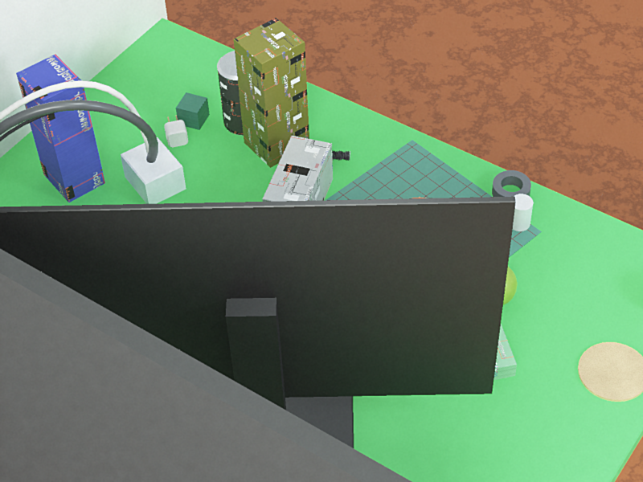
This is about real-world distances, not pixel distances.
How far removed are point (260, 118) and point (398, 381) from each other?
518 millimetres

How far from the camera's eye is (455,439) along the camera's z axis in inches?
64.74

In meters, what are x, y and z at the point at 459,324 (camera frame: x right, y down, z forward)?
(0.156, 0.095, 1.481)

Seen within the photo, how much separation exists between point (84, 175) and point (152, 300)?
1.705ft

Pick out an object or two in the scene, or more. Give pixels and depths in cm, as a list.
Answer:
- block (193, 110): 199.9 cm

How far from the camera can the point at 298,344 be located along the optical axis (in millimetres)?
1509

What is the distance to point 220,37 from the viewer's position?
3601mm

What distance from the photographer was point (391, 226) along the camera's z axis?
1355 mm

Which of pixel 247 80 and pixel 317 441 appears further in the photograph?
pixel 247 80

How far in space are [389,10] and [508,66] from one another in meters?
0.392

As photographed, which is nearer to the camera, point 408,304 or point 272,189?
point 408,304

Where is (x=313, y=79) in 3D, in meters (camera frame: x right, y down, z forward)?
(-0.020, -0.428, 3.477)

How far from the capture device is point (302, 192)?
182.5 centimetres

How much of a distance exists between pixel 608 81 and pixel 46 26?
6.195 feet

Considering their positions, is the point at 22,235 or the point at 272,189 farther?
the point at 272,189

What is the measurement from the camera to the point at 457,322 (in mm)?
1478

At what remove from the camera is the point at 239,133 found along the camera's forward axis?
78.91 inches

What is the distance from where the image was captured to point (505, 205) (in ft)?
4.363
